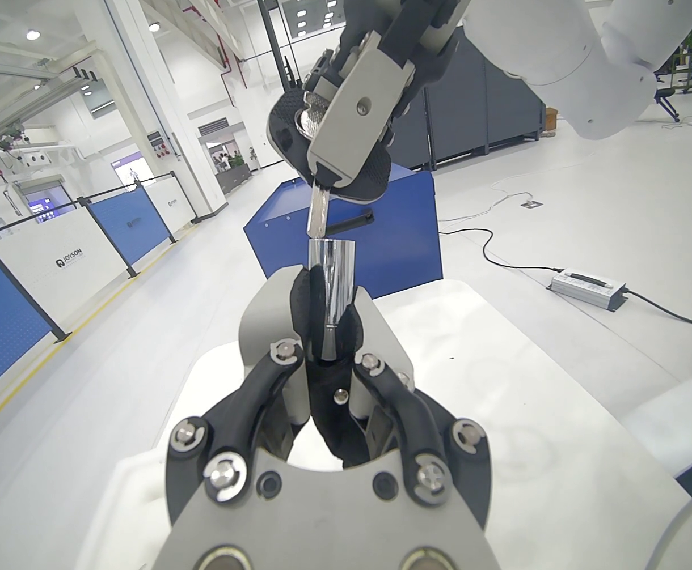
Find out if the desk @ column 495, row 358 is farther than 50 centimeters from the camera no
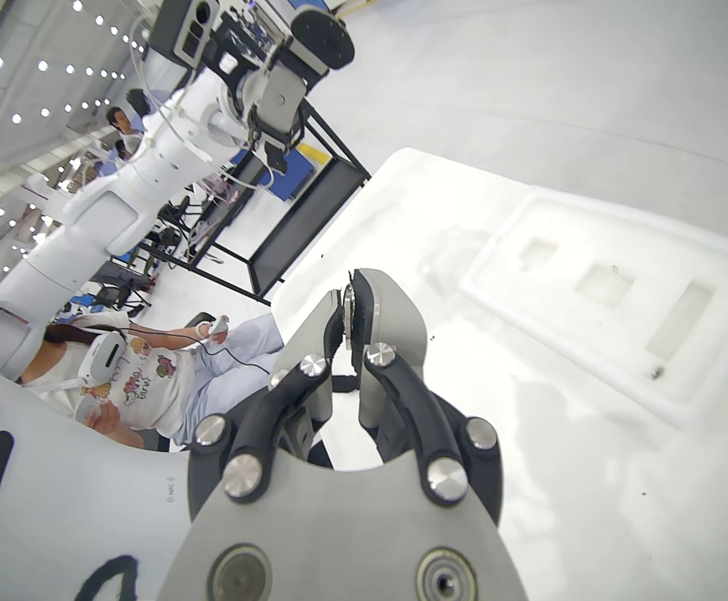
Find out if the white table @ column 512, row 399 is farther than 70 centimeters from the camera no
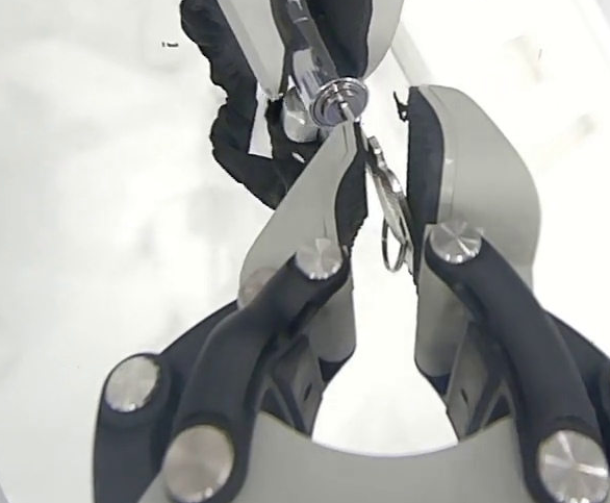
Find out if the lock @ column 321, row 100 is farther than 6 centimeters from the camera yes
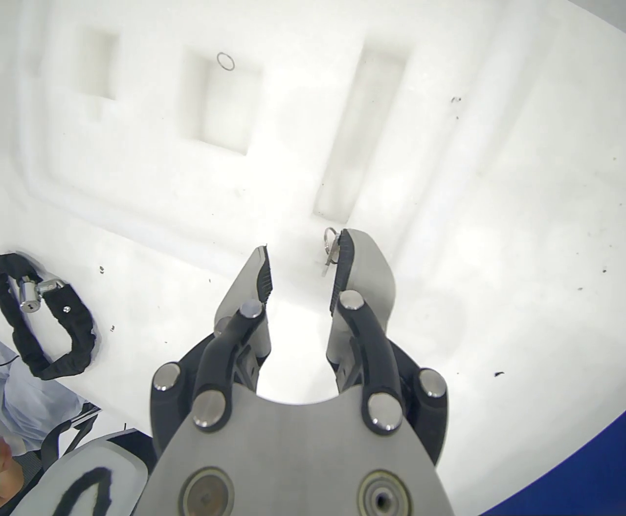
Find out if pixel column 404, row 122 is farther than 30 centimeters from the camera no
